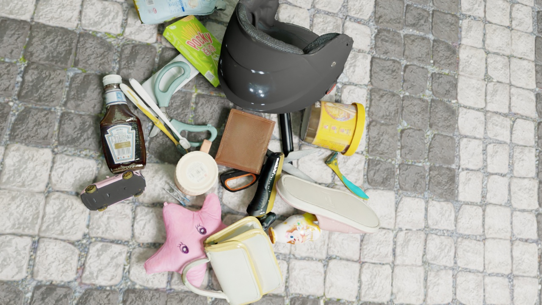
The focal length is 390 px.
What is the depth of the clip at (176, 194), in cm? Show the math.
Edge pixels: (167, 182), (189, 201)
Real span parallel to the image plane: about 6.0 cm
Apparent span = sqrt((189 - 167)^2 + (201 - 182)^2) = 29 px
Distance = focal length * real span / apparent span = 390 * 6.0 / 29 = 80.7 cm
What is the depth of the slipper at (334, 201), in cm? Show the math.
Edge pixels: (277, 193), (380, 224)
Real span parallel to the image plane: about 22.3 cm
Apparent span = sqrt((380 - 277)^2 + (224 - 193)^2) = 108 px
Distance = focal length * real span / apparent span = 390 * 22.3 / 108 = 80.5 cm
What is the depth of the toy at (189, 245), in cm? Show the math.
Edge pixels: (215, 194), (188, 280)
Real span parallel to the image plane: about 17.7 cm
Apparent span = sqrt((215 - 188)^2 + (280 - 194)^2) = 90 px
Distance = focal length * real span / apparent span = 390 * 17.7 / 90 = 76.7 cm
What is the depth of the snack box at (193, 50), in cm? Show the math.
Edge pixels: (165, 28), (219, 83)
Real span parallel to the image plane: about 16.4 cm
Apparent span = sqrt((219 - 165)^2 + (83 - 28)^2) = 77 px
Distance = focal length * real span / apparent span = 390 * 16.4 / 77 = 83.1 cm
